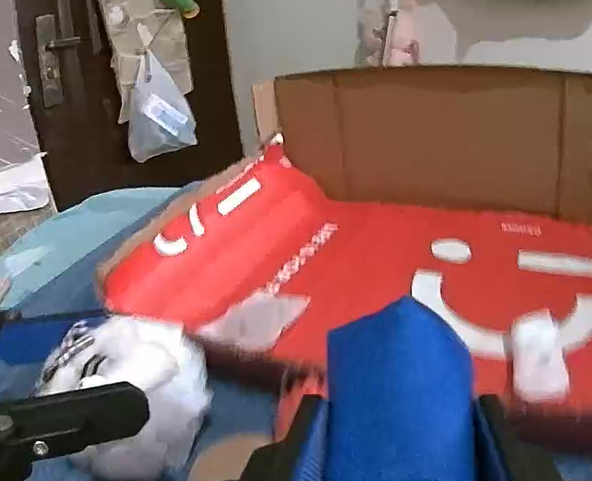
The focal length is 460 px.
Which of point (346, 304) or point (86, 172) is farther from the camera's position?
point (86, 172)

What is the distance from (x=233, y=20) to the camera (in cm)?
157.2

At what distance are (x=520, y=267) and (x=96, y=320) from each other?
0.289m

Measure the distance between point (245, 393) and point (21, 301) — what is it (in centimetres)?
32.5

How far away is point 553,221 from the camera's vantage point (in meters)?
0.367

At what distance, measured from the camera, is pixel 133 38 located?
124.1cm

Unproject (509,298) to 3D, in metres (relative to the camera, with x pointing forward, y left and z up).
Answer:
(0.288, -0.144, -0.039)

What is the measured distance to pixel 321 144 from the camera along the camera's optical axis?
1.515 feet

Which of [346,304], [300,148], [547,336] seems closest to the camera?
[547,336]

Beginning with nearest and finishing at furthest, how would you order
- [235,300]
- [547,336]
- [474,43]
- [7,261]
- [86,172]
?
[547,336]
[235,300]
[7,261]
[474,43]
[86,172]

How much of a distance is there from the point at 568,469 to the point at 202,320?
0.253 meters

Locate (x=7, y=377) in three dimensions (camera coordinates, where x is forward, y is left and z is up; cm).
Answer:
(31.0, 24.1, -9.8)

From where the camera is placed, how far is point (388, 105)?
16.06 inches

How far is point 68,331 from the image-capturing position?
178 mm

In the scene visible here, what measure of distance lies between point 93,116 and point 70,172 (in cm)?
17.5

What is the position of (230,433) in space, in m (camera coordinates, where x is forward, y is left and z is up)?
(0.234, 0.039, -0.103)

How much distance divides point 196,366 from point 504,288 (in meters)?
0.213

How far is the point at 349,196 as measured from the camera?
473 mm

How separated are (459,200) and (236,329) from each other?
9.53 inches

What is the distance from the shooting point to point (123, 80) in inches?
49.35

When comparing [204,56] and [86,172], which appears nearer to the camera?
[86,172]

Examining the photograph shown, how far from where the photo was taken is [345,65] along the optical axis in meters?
1.410

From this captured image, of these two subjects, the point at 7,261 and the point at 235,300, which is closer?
the point at 235,300
